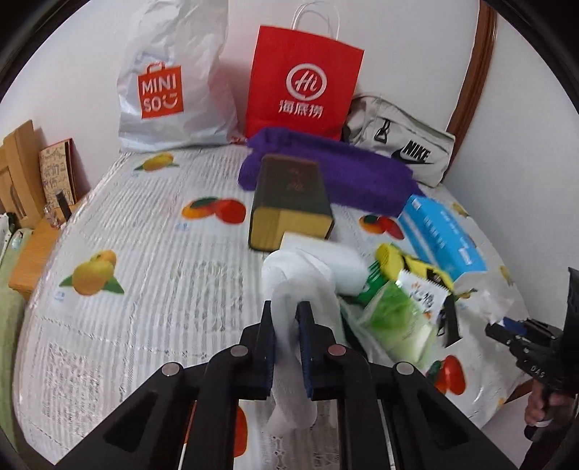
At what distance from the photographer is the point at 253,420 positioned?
128 millimetres

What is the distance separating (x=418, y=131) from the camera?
0.440m

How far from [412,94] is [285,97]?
0.451 meters

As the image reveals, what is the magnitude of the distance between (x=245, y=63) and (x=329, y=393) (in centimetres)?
60.7

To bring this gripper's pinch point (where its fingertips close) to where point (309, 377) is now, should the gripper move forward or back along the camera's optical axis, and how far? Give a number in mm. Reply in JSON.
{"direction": "back", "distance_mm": 62}

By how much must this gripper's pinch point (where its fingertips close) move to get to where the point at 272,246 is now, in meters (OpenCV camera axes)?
(-0.014, -0.040, 0.105)

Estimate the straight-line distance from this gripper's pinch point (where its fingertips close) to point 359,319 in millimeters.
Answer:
82

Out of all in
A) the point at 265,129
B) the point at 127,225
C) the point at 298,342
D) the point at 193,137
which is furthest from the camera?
the point at 265,129

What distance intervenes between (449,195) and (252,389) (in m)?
0.749

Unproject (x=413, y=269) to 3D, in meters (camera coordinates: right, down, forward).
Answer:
(0.148, 0.022, 0.229)

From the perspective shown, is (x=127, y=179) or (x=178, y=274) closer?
(x=178, y=274)

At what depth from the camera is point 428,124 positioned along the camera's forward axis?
0.436m

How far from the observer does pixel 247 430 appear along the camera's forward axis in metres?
0.122

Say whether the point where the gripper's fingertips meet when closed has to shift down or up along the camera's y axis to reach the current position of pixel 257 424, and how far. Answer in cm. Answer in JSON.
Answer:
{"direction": "down", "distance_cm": 9.3}

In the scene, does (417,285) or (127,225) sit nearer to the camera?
(417,285)

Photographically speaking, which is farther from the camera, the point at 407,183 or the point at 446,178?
the point at 446,178

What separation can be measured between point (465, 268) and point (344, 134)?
0.454 metres

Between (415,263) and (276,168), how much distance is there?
0.207 meters

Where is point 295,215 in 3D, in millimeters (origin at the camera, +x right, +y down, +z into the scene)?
(8, -33, 206)

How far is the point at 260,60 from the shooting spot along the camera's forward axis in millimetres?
316

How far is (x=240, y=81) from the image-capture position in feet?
1.368

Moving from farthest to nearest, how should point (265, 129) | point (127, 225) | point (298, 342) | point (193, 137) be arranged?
point (265, 129) > point (193, 137) > point (127, 225) > point (298, 342)

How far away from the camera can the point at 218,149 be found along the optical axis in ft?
1.298

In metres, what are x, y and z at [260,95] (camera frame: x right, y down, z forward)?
(-0.053, -0.323, 0.379)

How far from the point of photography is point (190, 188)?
294mm

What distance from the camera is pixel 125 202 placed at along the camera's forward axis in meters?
0.252

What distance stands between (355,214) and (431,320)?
0.641 feet
